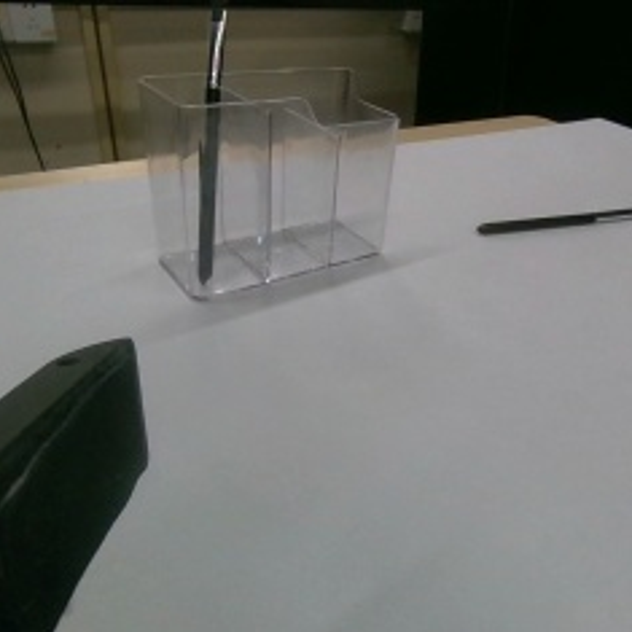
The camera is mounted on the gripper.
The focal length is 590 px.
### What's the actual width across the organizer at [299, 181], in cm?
13.3

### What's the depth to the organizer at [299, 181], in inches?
11.9

